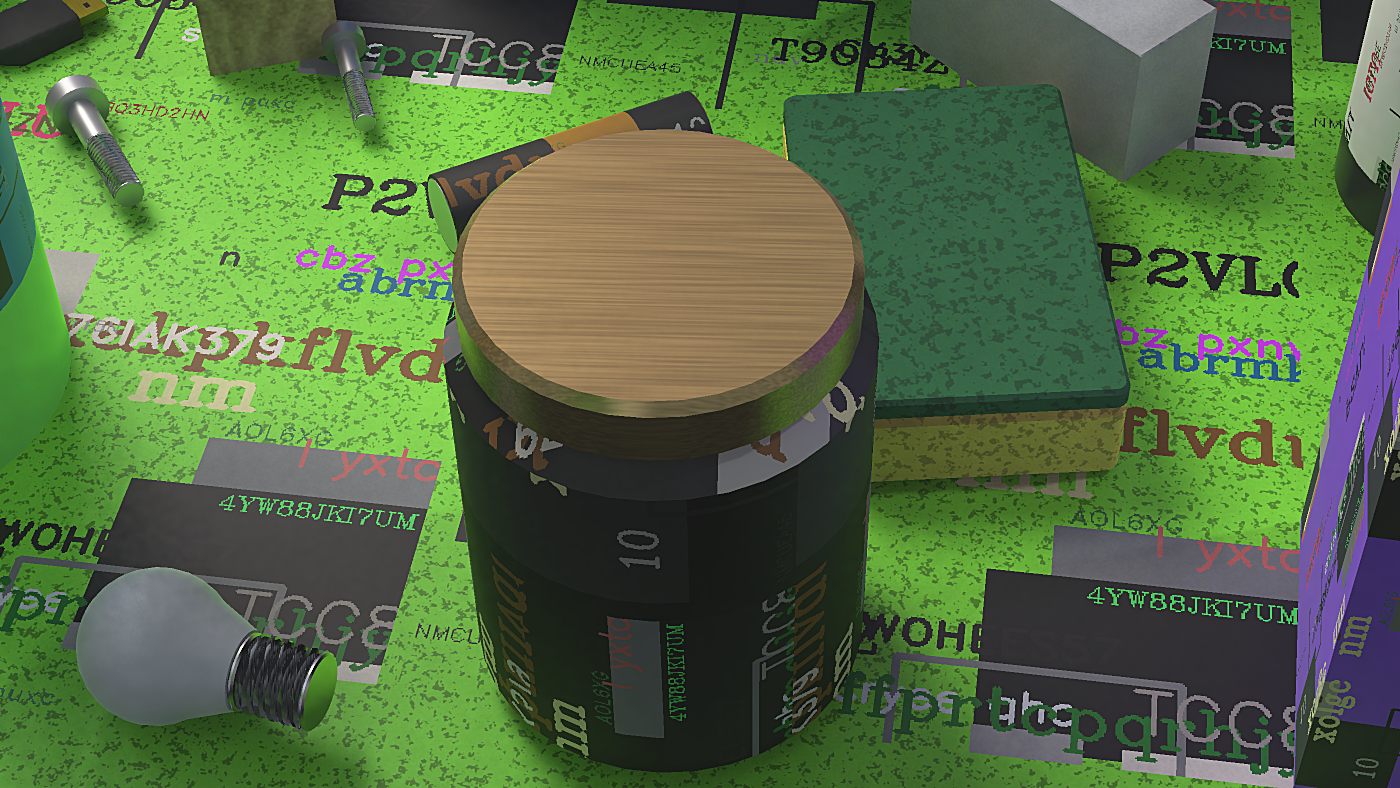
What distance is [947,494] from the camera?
0.542 metres

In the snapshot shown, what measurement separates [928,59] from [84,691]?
280 millimetres

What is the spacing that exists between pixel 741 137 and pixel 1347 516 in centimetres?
22.1

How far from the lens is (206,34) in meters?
0.636

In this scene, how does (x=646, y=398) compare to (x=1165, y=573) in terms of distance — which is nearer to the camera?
(x=646, y=398)

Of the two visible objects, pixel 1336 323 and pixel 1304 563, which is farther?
pixel 1336 323

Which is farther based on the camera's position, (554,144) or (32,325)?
(554,144)

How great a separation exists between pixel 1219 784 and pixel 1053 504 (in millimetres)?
79

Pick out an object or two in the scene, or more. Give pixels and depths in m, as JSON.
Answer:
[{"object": "sponge", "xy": [973, 278], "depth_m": 0.549}, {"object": "bulb", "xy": [193, 656], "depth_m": 0.482}]

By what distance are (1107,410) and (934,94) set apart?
105 millimetres

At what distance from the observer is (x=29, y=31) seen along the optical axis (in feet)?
2.122

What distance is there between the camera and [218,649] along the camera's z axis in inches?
19.02

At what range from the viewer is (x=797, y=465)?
429mm

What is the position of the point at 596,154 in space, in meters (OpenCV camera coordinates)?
(-0.020, -0.045, 0.456)

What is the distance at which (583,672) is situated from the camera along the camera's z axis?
0.466 m

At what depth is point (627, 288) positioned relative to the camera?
431 mm

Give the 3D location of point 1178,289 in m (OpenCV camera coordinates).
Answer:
(0.116, -0.025, 0.585)

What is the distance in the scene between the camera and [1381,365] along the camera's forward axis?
1.438ft
